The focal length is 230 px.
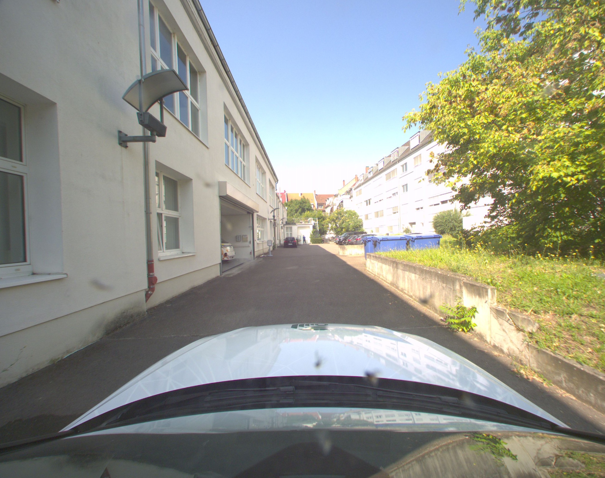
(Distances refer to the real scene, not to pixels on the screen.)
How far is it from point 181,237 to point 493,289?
756cm

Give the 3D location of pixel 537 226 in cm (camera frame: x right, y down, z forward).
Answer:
(456, -21, 447)

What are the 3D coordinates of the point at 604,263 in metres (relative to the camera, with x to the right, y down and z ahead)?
(5.20, 0.45, 3.96)

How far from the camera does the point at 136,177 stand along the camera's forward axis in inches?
173

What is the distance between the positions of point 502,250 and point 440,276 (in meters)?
4.42

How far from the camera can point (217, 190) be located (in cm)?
893

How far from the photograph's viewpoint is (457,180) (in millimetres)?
5614

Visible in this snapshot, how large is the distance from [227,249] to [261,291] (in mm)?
7547

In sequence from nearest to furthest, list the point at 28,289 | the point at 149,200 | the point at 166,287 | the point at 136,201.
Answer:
the point at 28,289
the point at 136,201
the point at 149,200
the point at 166,287

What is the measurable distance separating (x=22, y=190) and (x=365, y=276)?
7.87 metres

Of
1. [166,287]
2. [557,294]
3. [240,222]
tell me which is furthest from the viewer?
[240,222]

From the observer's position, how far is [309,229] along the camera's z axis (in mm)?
45688

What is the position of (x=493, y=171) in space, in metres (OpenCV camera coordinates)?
(5.25, -1.82, 6.37)

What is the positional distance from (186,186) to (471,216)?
685 inches

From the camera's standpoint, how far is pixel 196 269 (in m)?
6.99

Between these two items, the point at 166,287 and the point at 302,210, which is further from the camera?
the point at 302,210

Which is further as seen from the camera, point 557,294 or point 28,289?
point 557,294

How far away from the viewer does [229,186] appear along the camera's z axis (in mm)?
9320

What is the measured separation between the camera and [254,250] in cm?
1555

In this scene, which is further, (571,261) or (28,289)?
(571,261)

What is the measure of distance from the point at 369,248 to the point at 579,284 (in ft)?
25.8

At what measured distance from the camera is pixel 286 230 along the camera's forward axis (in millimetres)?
45639

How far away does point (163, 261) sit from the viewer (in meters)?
5.33
